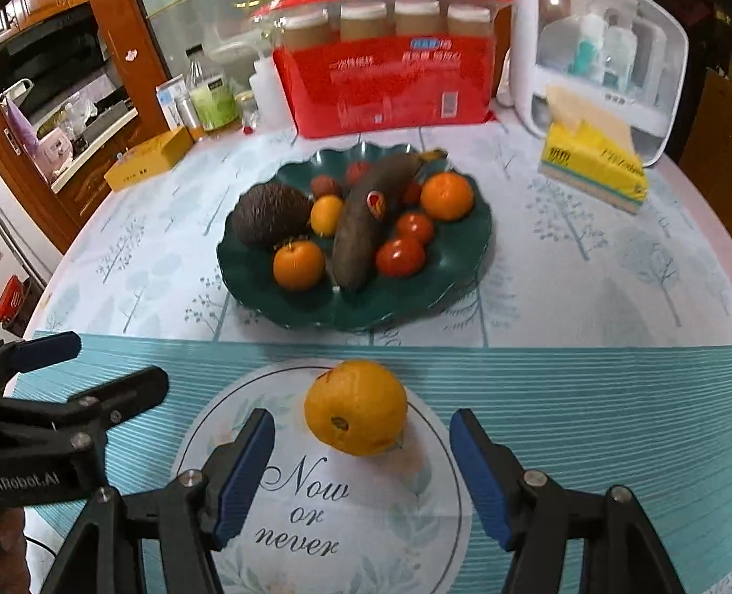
**Could you estimate how far the spot at pixel (x=519, y=347) is from the camera?**
About 0.206m.

**Could you estimate how far the spot at pixel (x=258, y=118) is from the camera?**
About 0.485m.

**Could you estimate how far the spot at pixel (x=558, y=446) is from the camera?**
About 0.161m.

**Could you estimate how far the spot at pixel (x=341, y=101) is from the camera?**
About 0.367m.

**Could you estimate how far the spot at pixel (x=89, y=368) is from the camera?**
About 0.241m.

**Could you estimate how far the spot at pixel (x=532, y=97) is from the camera?**
About 0.331m.

**does the spot at pixel (x=493, y=321) exceed 0.4m in distance from the camera
Reply YES or NO.**
NO.

